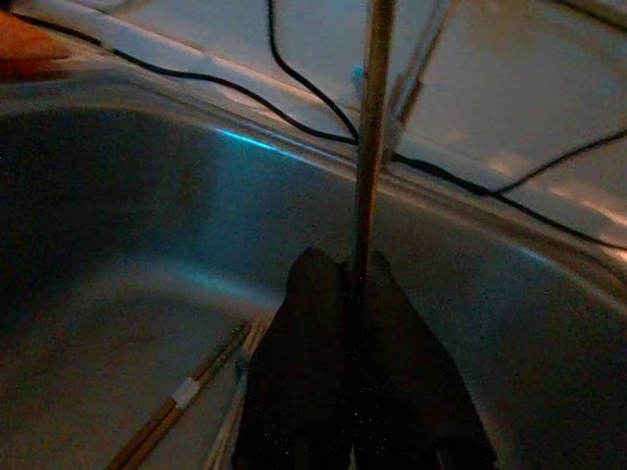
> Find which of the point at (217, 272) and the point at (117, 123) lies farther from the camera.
point at (217, 272)
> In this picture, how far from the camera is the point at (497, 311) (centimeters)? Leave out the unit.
36.7
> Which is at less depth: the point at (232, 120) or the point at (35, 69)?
point at (35, 69)
